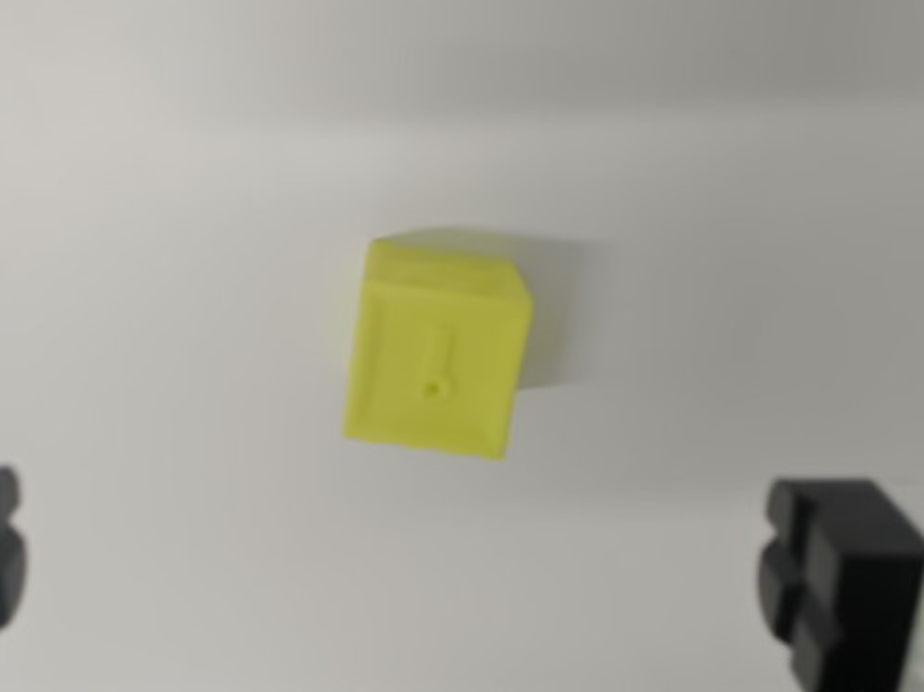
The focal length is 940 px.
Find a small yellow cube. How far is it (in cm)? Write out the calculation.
Location: (447, 318)
Opposite edges: (426, 449), (453, 255)
Apparent size = sqrt((453 - 426)^2 + (449 - 255)^2) = 196 px
True size ≈ 6.7 cm
Depth = focal length * true size / apparent size = 940 * 6.7 / 196 = 32.1 cm
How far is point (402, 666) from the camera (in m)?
0.387
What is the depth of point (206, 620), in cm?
38.1
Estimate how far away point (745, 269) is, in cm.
34.4
